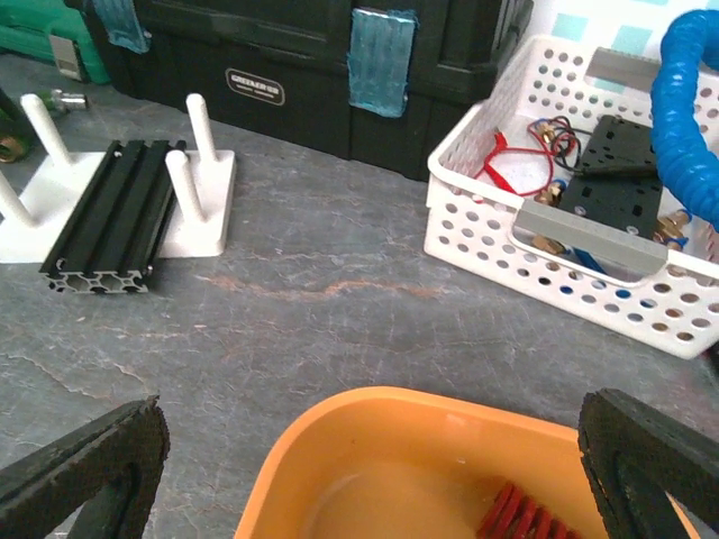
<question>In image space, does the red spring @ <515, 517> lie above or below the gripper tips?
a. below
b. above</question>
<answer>a.</answer>
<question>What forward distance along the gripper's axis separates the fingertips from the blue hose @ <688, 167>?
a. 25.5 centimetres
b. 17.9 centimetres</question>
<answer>b.</answer>
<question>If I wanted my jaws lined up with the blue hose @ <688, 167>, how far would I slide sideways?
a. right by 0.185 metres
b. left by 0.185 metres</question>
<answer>a.</answer>
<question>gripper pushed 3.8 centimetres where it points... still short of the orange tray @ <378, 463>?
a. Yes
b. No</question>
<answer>a.</answer>
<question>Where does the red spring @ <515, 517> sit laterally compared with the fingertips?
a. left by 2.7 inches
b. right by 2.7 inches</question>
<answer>b.</answer>
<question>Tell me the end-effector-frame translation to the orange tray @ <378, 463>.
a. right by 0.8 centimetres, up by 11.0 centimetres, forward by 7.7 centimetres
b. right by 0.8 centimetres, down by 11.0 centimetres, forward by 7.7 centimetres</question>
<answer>b.</answer>
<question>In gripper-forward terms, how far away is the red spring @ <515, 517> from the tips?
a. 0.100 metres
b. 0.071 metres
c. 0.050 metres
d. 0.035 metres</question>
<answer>c.</answer>
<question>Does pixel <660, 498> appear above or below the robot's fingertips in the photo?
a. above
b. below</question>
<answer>b.</answer>
